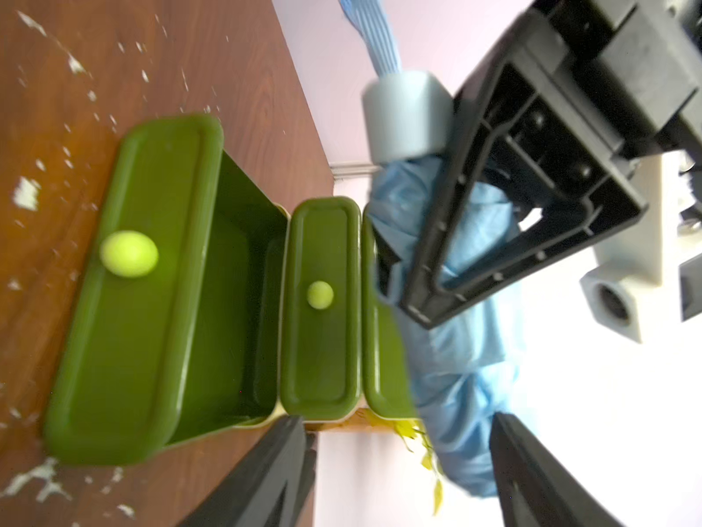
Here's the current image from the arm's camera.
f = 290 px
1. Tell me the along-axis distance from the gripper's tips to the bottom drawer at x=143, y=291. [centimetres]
approximately 8.3 centimetres
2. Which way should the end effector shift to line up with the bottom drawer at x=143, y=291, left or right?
left
